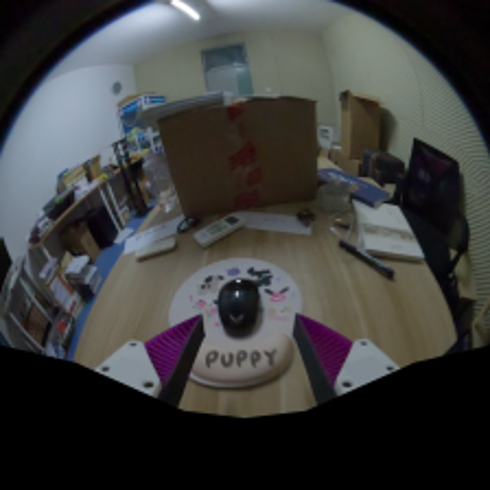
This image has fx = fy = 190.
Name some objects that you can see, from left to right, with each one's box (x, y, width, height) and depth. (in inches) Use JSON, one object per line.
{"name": "cardboard box", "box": [83, 155, 20, 27], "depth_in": 67.4}
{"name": "white paper sheet", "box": [125, 217, 59, 37], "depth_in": 21.0}
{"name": "white remote control", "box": [136, 236, 39, 24], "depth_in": 18.1}
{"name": "clear plastic bottle", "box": [142, 151, 35, 61], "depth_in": 21.2}
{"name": "cardboard box", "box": [158, 96, 159, 121], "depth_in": 17.8}
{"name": "round mouse pad", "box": [168, 258, 134, 88], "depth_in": 12.4}
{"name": "white remote control", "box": [192, 214, 53, 33], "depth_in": 19.1}
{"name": "black computer mouse", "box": [217, 278, 43, 59], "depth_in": 10.6}
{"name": "white paper sheet", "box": [234, 212, 77, 24], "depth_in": 20.2}
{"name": "blue book", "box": [317, 168, 75, 40], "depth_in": 20.0}
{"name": "cardboard box", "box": [330, 149, 31, 28], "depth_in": 78.8}
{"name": "cardboard box", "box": [339, 90, 42, 70], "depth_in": 52.1}
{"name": "black marker pen", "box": [339, 241, 55, 39], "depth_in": 14.0}
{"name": "white notebook", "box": [352, 199, 72, 61], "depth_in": 14.9}

